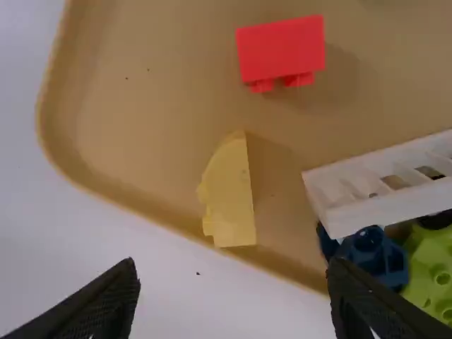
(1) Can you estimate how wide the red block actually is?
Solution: 33 mm.
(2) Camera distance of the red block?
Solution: 106 mm.
